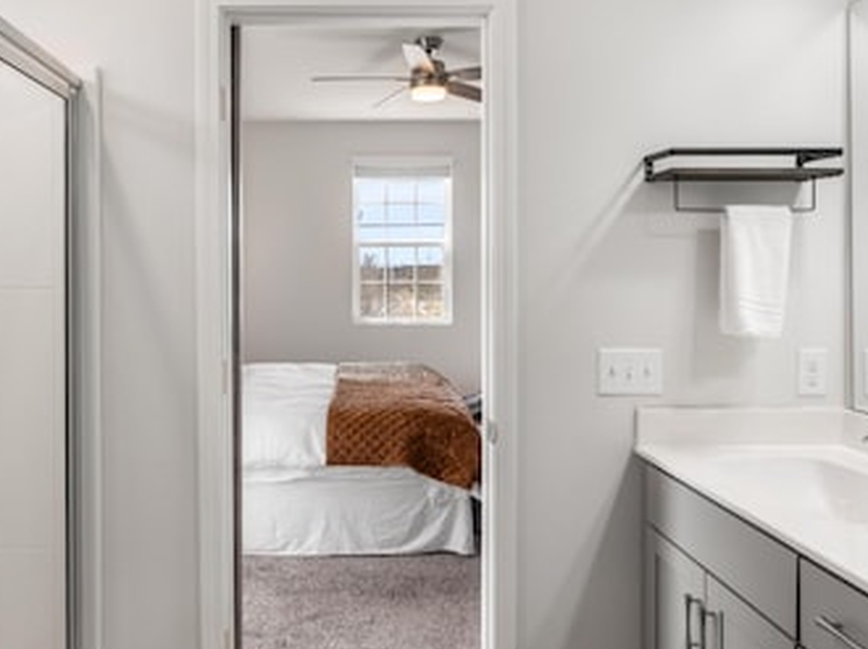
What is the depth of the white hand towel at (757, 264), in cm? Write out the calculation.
Edge pixels: (758, 205), (755, 338)
Physical span ≈ 33.3 cm
Span in pixels = √((758 − 755)² + (338 − 205)²) = 133 px
Focal length ≈ 840 px
Distance = focal length × physical span / span in pixels = 840 × 33.3 / 133 = 210.3 cm
